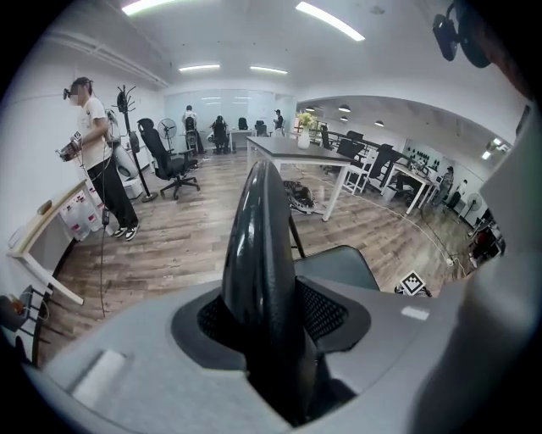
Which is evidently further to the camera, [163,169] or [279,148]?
[163,169]

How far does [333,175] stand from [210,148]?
4.661m

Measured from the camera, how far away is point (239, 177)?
2402 millimetres

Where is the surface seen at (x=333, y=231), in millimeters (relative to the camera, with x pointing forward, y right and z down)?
(1346, 726, 208)

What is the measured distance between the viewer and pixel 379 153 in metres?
2.011

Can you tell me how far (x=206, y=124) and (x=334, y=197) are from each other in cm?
541.9

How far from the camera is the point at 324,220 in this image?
1.490 meters

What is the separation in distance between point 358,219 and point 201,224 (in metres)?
1.995

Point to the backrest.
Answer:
[343,267]

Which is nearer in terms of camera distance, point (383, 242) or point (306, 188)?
point (383, 242)

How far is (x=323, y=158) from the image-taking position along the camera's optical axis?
3.053 ft

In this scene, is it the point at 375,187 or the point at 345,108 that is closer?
the point at 375,187

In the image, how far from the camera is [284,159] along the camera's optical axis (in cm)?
85.5

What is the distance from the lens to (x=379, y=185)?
2450 millimetres

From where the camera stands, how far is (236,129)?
442.6 centimetres

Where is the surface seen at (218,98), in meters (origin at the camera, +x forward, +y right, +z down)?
(3.721, -1.961, -4.425)

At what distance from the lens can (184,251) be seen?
40.10 inches

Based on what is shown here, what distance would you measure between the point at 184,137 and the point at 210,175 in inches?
137.32
